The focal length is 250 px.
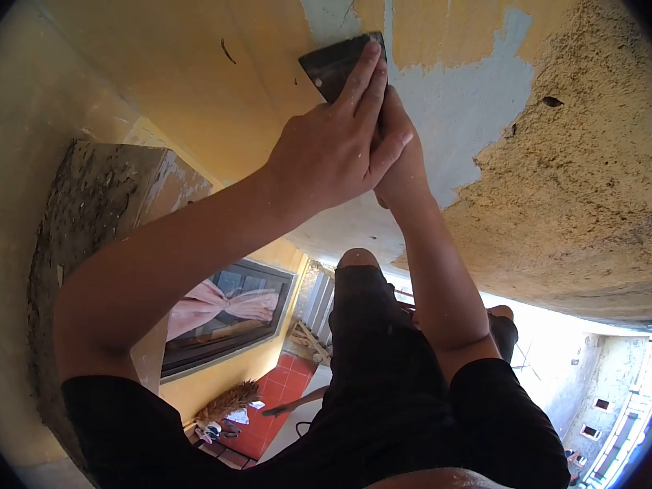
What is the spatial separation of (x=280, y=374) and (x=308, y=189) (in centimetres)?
254.6

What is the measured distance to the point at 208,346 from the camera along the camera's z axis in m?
1.13

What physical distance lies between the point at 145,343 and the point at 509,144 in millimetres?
510

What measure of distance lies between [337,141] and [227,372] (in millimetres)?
1419

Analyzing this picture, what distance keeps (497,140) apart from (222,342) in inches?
58.87

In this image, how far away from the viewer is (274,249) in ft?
4.82

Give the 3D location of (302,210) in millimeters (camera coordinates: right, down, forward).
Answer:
(-18, -26, 191)

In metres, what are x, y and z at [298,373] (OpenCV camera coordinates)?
(-0.268, 1.309, 2.294)

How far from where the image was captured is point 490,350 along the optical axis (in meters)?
0.26

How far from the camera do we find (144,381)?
228mm

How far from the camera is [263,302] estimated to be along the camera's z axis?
6.189 ft

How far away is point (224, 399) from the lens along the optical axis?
1132mm

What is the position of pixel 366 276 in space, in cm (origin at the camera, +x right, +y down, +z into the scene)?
(9.9, 7.7, 60.6)

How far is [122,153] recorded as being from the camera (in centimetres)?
21.9

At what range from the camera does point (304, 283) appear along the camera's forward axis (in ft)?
7.98

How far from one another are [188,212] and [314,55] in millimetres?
184

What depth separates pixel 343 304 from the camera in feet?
1.99
